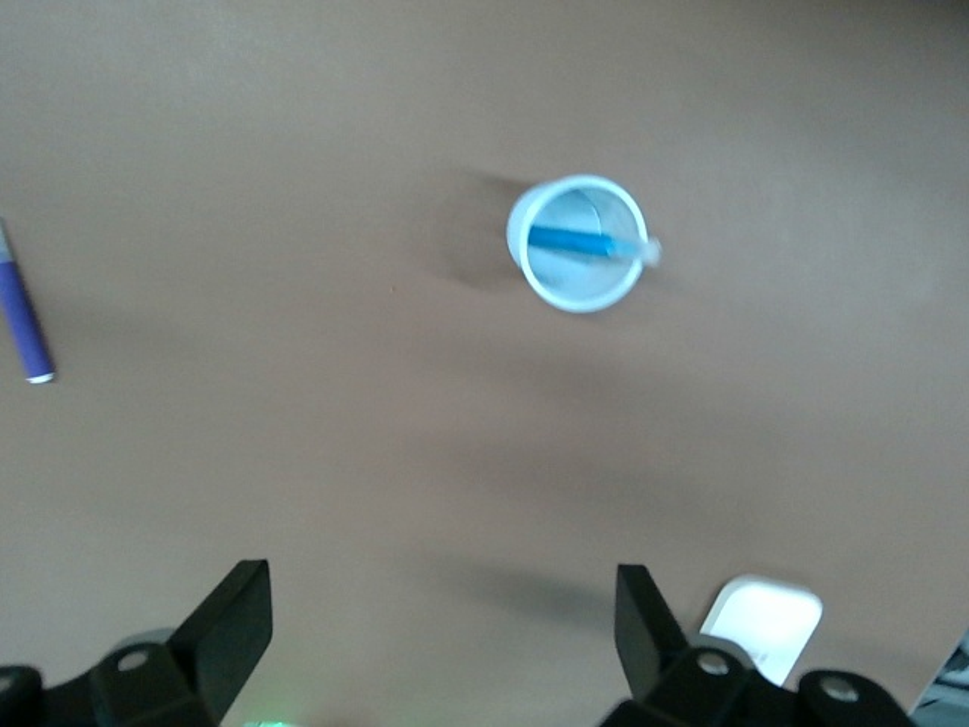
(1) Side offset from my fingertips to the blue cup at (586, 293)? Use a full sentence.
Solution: The lateral shift required before the jaws line up with the blue cup at (586, 293) is 8.8 centimetres right.
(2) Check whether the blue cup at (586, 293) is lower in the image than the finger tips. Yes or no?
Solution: No.
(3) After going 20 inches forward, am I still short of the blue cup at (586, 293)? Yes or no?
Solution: No.
